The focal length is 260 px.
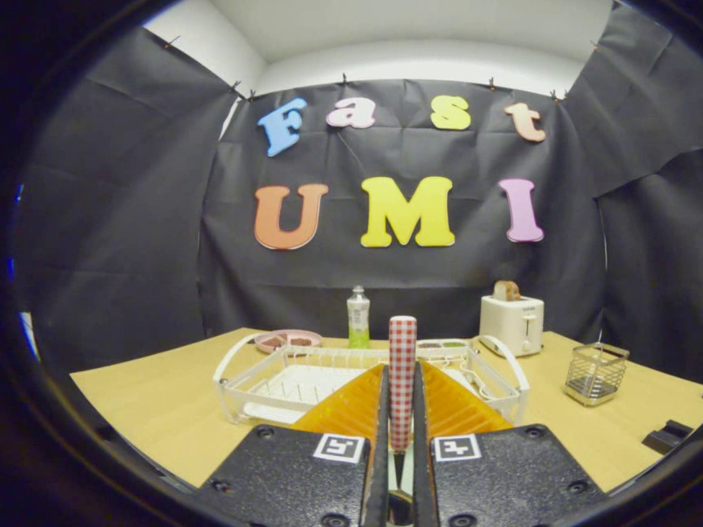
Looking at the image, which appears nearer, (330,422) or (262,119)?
(330,422)

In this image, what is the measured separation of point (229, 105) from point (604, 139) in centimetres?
190.9

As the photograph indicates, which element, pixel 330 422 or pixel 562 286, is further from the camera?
pixel 562 286

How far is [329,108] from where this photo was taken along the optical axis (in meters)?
1.083

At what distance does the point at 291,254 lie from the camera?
1017mm

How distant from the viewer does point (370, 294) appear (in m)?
0.965

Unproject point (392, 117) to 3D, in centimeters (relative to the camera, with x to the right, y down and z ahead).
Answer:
(15.1, -77.9, 103.1)

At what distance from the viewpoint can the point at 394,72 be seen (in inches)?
41.92

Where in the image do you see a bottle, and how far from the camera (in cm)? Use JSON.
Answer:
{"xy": [358, 317], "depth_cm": 69.1}

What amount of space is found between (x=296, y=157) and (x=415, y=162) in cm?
52.2

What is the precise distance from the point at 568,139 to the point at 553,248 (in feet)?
2.338

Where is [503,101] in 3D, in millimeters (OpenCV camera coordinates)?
(734, -996, 946)

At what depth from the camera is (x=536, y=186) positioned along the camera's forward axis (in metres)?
0.878

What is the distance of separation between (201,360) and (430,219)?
36.71 inches

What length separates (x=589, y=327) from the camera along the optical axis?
0.765 m

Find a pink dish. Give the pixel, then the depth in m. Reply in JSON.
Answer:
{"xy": [290, 335], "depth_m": 0.809}

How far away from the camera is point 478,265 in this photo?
35.65 inches

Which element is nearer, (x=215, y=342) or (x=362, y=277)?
(x=215, y=342)

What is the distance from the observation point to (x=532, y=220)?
0.876 metres

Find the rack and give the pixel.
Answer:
[300, 385]

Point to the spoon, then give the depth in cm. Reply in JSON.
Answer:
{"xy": [402, 377], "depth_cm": 12.1}

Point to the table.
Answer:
[145, 418]

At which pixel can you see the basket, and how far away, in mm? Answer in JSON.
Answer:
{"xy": [595, 373], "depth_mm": 229}
